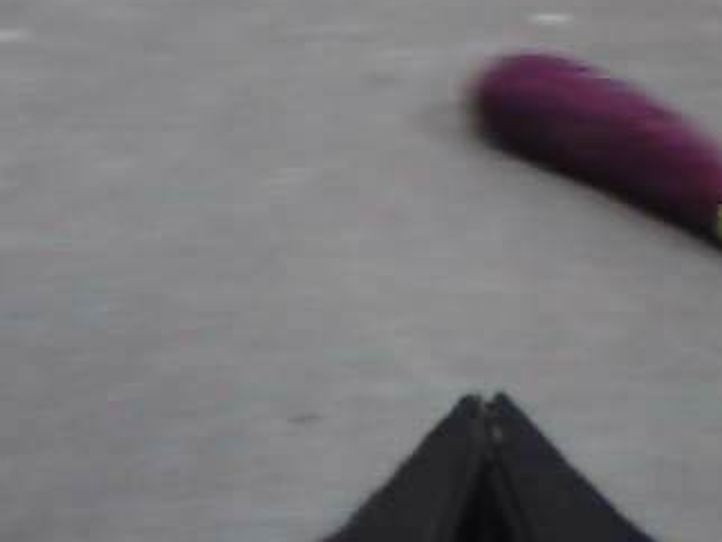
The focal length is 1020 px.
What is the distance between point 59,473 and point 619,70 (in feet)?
1.10

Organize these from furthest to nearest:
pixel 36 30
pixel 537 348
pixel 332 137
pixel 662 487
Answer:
pixel 36 30, pixel 332 137, pixel 537 348, pixel 662 487

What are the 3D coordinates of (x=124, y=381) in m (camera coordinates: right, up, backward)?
(-0.074, -0.035, -0.337)

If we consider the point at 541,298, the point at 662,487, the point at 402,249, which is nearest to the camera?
the point at 662,487

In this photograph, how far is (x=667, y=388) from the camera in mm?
312

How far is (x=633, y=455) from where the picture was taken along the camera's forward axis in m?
0.29

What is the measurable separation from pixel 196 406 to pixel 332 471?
53mm

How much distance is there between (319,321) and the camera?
1.164ft

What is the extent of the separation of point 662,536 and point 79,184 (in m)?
0.28

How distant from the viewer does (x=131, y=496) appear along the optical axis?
29.7cm

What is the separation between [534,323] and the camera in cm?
34.4

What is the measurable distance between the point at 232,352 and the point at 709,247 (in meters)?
0.18

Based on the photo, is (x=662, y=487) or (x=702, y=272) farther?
(x=702, y=272)

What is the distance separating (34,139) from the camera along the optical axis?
480mm

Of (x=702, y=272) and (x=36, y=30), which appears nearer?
(x=702, y=272)

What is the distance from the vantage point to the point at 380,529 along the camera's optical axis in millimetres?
95

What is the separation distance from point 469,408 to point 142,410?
0.22 metres

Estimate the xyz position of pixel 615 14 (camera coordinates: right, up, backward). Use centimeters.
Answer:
(14.6, 14.8, -57.0)

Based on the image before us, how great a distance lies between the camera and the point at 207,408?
0.32 metres

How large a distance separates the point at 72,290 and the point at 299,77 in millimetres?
190

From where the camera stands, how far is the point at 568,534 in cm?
9.1

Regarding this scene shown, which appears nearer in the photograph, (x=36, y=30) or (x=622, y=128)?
(x=622, y=128)

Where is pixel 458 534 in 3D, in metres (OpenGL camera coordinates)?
(0.009, -0.025, -0.099)
